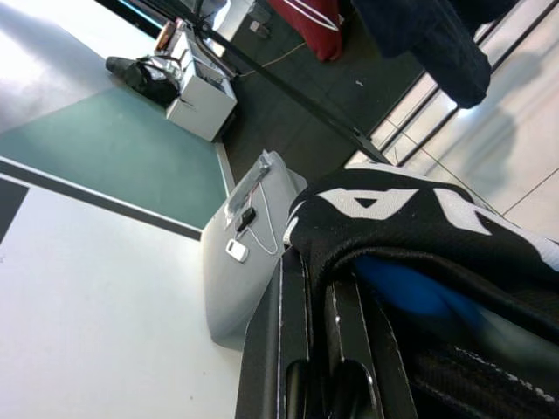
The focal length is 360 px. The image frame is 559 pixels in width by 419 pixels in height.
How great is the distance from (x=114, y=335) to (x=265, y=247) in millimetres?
484

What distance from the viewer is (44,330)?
2.901 ft

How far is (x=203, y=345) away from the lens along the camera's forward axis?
1.112 metres

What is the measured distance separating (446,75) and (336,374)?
0.900 metres

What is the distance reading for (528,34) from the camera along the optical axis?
1021 mm

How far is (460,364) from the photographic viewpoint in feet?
0.264

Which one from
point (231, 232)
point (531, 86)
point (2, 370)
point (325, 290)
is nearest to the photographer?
point (325, 290)

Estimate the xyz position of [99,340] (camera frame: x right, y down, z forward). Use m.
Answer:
(-0.493, 0.353, 0.942)

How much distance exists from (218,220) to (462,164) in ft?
2.789

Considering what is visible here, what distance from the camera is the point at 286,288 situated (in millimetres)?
74

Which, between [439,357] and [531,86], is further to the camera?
[531,86]

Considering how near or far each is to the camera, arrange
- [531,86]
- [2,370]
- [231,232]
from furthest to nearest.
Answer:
[231,232]
[531,86]
[2,370]

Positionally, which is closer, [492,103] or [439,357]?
[439,357]

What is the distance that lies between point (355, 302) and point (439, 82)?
0.906 metres

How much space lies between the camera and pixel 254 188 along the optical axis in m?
1.222

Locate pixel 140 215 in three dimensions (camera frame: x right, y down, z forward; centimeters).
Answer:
(-55.5, 2.3, 137.3)

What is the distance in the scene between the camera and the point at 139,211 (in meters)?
1.389

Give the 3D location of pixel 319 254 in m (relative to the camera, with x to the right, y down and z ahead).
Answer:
(0.008, 0.010, 0.080)

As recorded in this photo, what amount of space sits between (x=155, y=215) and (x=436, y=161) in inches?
41.66

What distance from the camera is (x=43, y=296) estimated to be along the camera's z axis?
0.937 meters

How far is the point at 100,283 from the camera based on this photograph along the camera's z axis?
105.8 centimetres

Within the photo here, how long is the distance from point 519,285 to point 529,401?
0.079ft

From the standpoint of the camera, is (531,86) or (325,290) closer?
(325,290)
